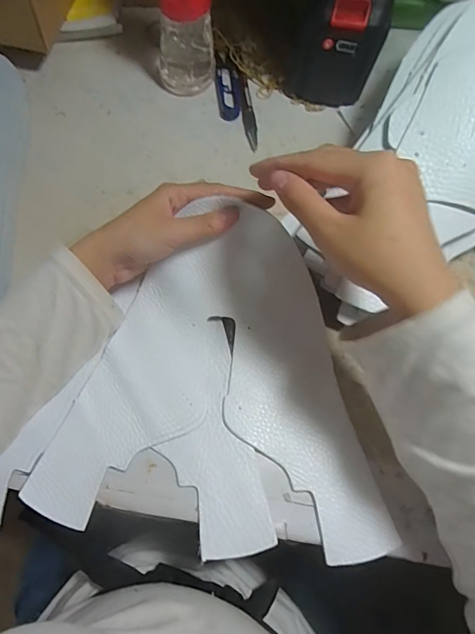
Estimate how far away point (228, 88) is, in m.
0.45
